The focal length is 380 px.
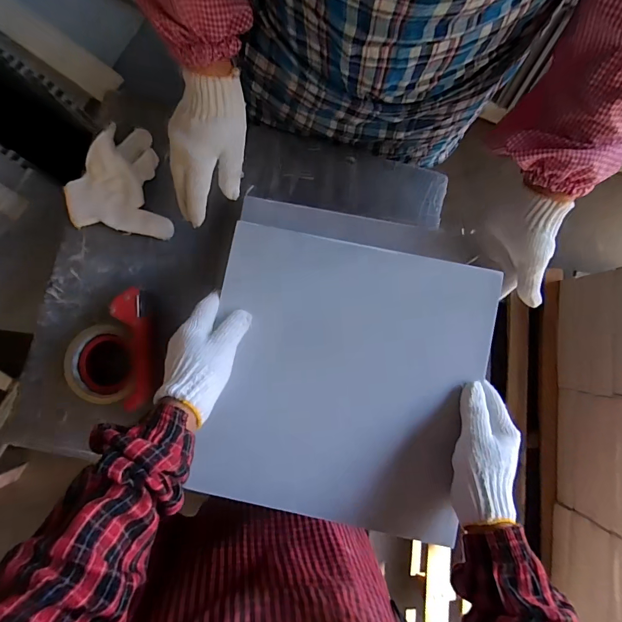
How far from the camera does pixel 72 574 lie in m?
0.245

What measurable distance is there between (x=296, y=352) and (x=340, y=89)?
0.970ft

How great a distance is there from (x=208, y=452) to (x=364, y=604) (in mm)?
278

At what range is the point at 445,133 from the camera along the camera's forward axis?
0.533 meters

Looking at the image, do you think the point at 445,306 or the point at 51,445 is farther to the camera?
the point at 51,445

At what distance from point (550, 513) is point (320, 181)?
1.135 meters

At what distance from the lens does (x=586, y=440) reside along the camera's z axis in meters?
0.998

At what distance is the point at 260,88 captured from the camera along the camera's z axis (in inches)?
19.13

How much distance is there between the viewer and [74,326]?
503mm

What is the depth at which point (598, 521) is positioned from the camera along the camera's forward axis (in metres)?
0.941

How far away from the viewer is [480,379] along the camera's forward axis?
41.7cm

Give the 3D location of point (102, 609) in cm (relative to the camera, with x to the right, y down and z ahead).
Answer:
(-13.2, 18.8, 24.0)

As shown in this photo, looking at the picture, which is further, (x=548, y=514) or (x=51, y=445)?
(x=548, y=514)

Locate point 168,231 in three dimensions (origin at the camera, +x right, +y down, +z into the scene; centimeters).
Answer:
(-19.3, -10.8, 51.8)

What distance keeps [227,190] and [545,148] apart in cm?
33.7

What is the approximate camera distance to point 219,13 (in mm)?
336

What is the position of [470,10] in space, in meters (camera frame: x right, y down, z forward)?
(0.113, -0.213, 0.270)

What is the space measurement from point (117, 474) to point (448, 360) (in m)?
0.338

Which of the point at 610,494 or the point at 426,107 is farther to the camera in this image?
the point at 610,494

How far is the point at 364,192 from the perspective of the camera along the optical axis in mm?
554

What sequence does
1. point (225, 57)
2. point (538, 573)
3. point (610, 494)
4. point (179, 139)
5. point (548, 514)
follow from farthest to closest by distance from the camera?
1. point (548, 514)
2. point (610, 494)
3. point (179, 139)
4. point (225, 57)
5. point (538, 573)

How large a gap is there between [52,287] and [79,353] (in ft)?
0.355

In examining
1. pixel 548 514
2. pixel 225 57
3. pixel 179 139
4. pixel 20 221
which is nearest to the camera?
pixel 225 57
